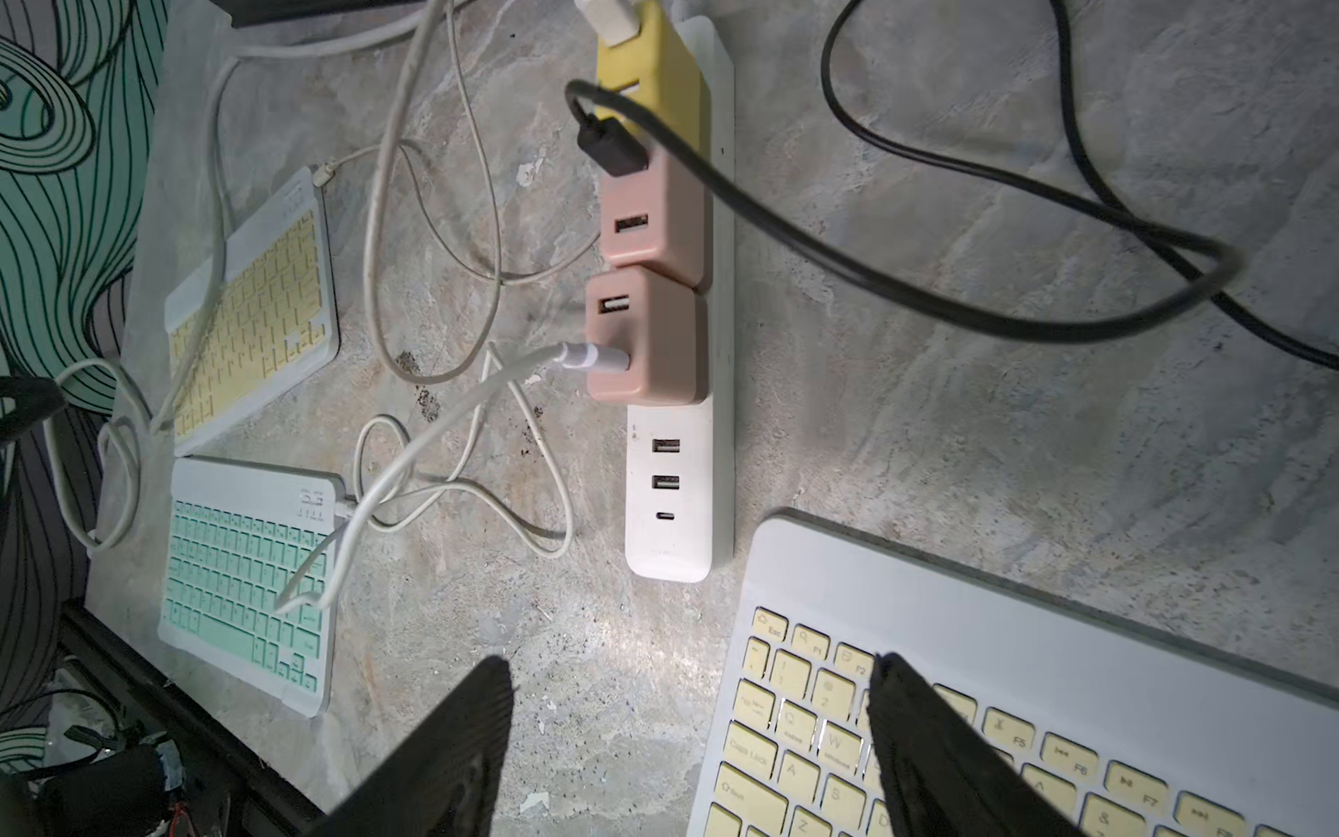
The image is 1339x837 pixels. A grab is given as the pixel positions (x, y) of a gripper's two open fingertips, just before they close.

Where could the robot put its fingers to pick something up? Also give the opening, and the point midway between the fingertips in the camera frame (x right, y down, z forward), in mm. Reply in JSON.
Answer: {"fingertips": [[600, 437], [713, 131]], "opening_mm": 88, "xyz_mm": [-8, -34, 138]}

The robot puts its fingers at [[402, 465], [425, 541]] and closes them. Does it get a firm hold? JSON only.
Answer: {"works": true}

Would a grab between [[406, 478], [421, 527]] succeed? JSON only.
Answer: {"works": true}

